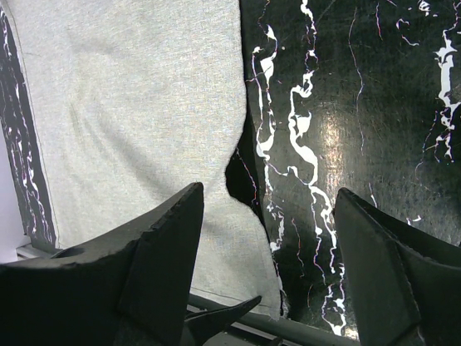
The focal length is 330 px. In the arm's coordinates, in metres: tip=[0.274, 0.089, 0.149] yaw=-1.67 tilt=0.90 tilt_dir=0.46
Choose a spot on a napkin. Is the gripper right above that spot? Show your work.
Napkin: at (133, 71)
Spot straight below the gripper: (362, 153)
Offset right in the picture ≈ -0.288 m
Offset up in the picture ≈ 0.079 m
Picture right, in the arm's axes = (cos(yaw), sin(yaw)) = (cos(-1.67), sin(-1.67)) = (-0.099, -0.995)
Picture up, in the arm's axes = (-sin(yaw), cos(yaw)) = (0.995, -0.099)
Move = offset right * picture right + offset up * picture up = -0.288 * (-0.099, -0.995) + 0.079 * (0.995, -0.099) = (0.107, 0.279) m
Goal = tip + move = (0.274, 0.089) + (0.107, 0.279) = (0.381, 0.368) m
Distance to move = sqrt(0.107^2 + 0.279^2) = 0.299 m
Lined up (within 0.02 m)? 0.299 >= 0.02, so no
